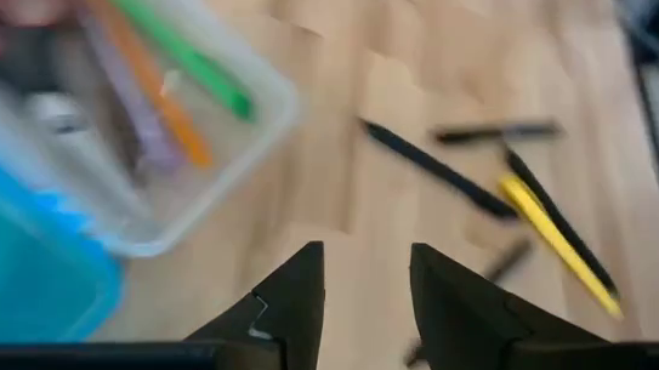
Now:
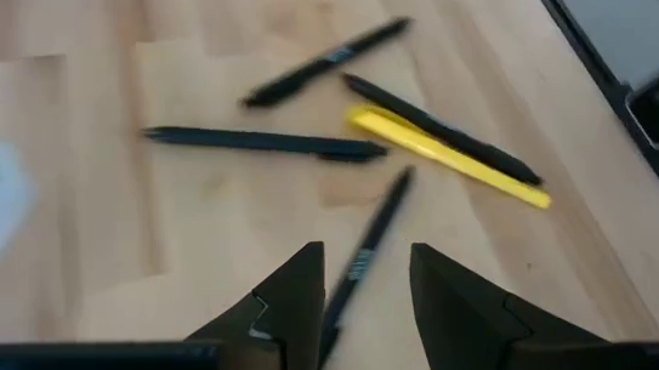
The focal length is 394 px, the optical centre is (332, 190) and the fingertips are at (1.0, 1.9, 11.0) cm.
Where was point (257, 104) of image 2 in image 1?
[441, 140]
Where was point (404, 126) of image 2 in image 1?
[537, 205]
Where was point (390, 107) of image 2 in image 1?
[531, 187]
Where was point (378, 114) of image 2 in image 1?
[522, 188]
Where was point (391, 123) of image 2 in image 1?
[529, 198]
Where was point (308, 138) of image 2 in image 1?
[465, 179]
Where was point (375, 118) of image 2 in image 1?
[519, 189]
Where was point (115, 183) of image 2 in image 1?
[330, 151]
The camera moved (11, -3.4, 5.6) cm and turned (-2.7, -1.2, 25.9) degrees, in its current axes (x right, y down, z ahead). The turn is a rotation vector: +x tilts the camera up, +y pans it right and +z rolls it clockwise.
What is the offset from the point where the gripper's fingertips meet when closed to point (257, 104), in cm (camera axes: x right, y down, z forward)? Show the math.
In image 1: (441, 140)
Lens distortion: small
With the camera's turn undone = (441, 140) rotated by (2.7, 1.2, -25.9) degrees = (413, 76)
Parallax in x = 413 − 257 = 156 px
Pixels from centre = 413 − 332 = 81 px
Depth = (focal length × move right − pixels from centre × move ahead) / parallax = (394 × 11 − 81 × 5.6) / 156 = (4334 − 453.6) / 156 = 3880.4 / 156 = 24.9 cm
Right of the camera = (x − centre x) × depth / focal length = (257 − 332) × 24.9 / 394 = -4.7 cm
Down from the camera = (y − centre y) × depth / focal length = (104 − 190) × 24.9 / 394 = -5.4 cm
From the fingertips = (right, down, depth) − fingertips = (-4.7, -5.4, 24.9) − (1.0, 1.9, 11.0) = (-5.7, -7.3, 13.9) cm
Is that point where the fingertips would close? no
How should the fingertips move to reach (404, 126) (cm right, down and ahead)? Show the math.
In image 1: (537, 205)
Lens distortion: small
With the camera's turn undone = (537, 205) rotated by (2.7, 1.2, -25.9) degrees = (530, 93)
Parallax in x = 530 − 404 = 126 px
Pixels from centre = 530 − 332 = 198 px
Depth = (focal length × move right − pixels from centre × move ahead) / parallax = (394 × 11 − 198 × 5.6) / 126 = (4334 − 1108.8) / 126 = 3225.2 / 126 = 25.6 cm
Right of the camera = (x − centre x) × depth / focal length = (404 − 332) × 25.6 / 394 = 4.7 cm
Down from the camera = (y − centre y) × depth / focal length = (126 − 190) × 25.6 / 394 = -4.2 cm
From the fingertips = (right, down, depth) − fingertips = (4.7, -4.2, 25.6) − (1.0, 1.9, 11.0) = (3.7, -6.1, 14.6) cm
Is that point where the fingertips would close? no
